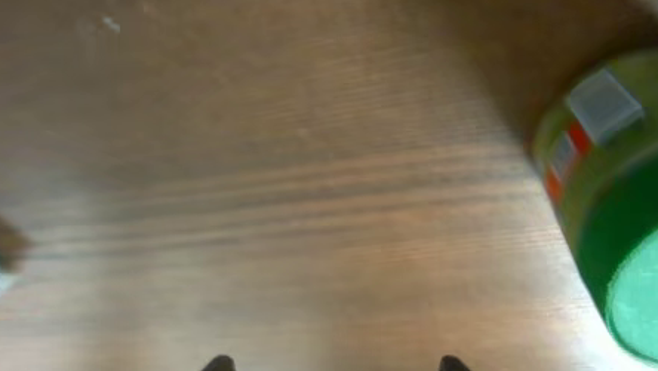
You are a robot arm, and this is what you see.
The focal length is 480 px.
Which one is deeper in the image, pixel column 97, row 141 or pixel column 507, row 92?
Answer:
Pixel column 97, row 141.
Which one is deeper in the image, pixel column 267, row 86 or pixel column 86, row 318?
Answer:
Pixel column 86, row 318.
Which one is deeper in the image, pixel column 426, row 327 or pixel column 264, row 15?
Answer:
Pixel column 426, row 327.
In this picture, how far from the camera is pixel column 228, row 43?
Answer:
183 mm.
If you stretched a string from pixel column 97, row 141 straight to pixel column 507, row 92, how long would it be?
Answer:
174 mm.
